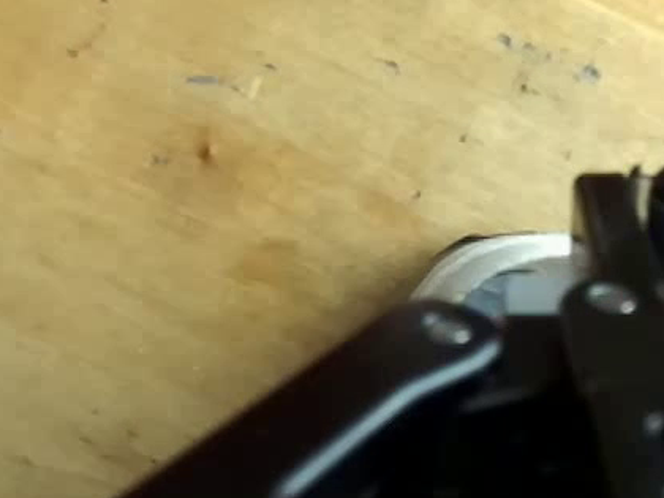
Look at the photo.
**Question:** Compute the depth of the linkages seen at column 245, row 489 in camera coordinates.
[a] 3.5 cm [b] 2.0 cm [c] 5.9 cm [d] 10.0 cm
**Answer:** d

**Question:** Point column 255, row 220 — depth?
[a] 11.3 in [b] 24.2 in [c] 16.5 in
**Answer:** a

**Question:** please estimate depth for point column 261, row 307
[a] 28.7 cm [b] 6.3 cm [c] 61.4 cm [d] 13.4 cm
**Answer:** a

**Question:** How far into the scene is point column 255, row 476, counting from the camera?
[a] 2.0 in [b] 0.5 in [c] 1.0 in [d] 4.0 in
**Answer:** d

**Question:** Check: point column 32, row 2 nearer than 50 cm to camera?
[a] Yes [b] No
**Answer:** a

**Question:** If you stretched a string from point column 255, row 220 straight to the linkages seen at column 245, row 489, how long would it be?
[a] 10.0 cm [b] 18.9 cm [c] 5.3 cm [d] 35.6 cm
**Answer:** b

